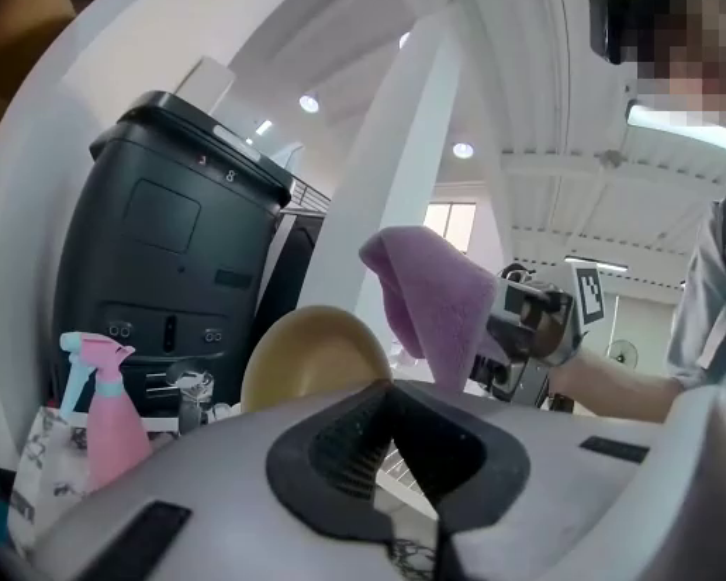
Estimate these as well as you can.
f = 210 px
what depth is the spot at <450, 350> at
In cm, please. It's roughly 10.7 cm from the lens.
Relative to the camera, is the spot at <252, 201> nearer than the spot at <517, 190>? Yes.
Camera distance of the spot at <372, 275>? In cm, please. I'd estimate 50.7 cm.
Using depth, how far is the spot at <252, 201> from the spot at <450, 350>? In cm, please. Best guess: 60.7 cm.
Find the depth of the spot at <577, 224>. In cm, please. It's 210.0 cm away.
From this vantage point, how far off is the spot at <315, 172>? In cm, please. 523.7 cm from the camera.
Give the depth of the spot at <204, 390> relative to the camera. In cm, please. Its depth is about 21.4 cm.
